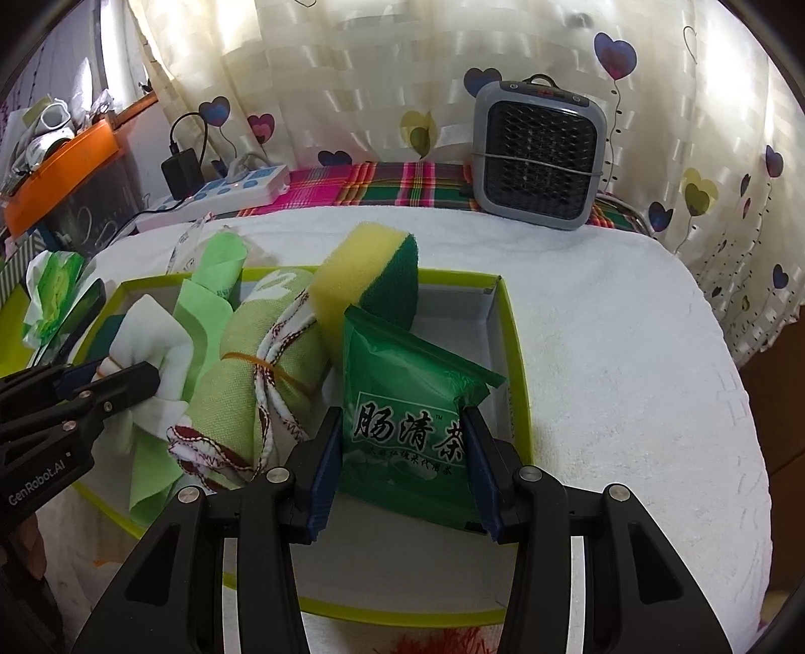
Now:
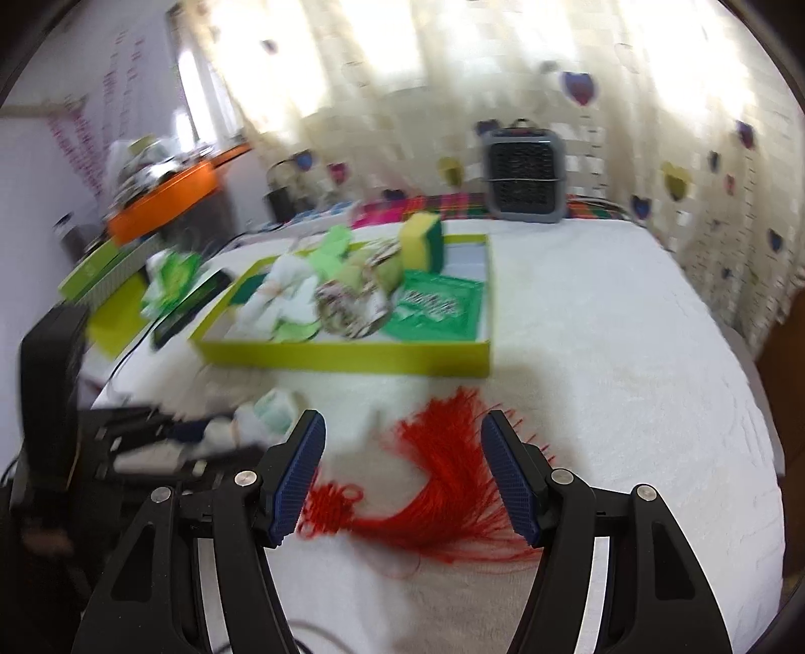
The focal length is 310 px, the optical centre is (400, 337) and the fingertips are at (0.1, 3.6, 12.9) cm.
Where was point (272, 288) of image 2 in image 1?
[119, 370]
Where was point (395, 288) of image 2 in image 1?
[323, 377]
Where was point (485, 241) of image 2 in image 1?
[494, 287]
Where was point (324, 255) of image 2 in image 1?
[202, 290]
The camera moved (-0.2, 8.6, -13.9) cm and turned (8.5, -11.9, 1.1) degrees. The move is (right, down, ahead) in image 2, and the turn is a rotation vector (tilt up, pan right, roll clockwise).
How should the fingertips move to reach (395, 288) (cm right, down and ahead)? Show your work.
Same point in image 1: (323, 377)
Lens distortion: small
Without the rotation = (323, 377) rotated by (-8.5, 11.9, -1.1) degrees = (389, 424)
Parallax in y = 424 − 288 = 136 px
Pixels from centre = 424 − 337 = 87 px
Depth = (focal length × move down − pixels from centre × move ahead) / parallax = (310 × 8.6 − 87 × (-13.9)) / 136 = (2666 − (-1209.3)) / 136 = 3875.3 / 136 = 28.5 cm
Right of the camera = (x − centre x) × depth / focal length = (395 − 400) × 28.5 / 310 = -0.5 cm
Down from the camera = (y − centre y) × depth / focal length = (288 − 337) × 28.5 / 310 = -4.5 cm
From the fingertips = (right, down, depth) − fingertips = (-0.5, -4.5, 28.5) − (0.1, 3.6, 12.9) = (-0.6, -8.1, 15.6) cm
Between the fingers? no
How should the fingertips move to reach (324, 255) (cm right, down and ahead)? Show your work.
Same point in image 1: (202, 290)
Lens distortion: large, but it mostly cancels out here
Without the rotation = (202, 290) rotated by (-8.5, 11.9, -1.1) degrees = (284, 342)
Parallax in y = 342 − 255 = 87 px
Pixels from centre = 342 − 337 = 5 px
Depth = (focal length × move down − pixels from centre × move ahead) / parallax = (310 × 8.6 − 5 × (-13.9)) / 87 = (2666 − (-69.5)) / 87 = 2735.5 / 87 = 31.4 cm
Right of the camera ≈ -8.1 cm
Down from the camera ≈ -8.7 cm
From the fingertips = (right, down, depth) − fingertips = (-8.1, -8.7, 31.4) − (0.1, 3.6, 12.9) = (-8.2, -12.3, 18.5) cm
Between the fingers? no
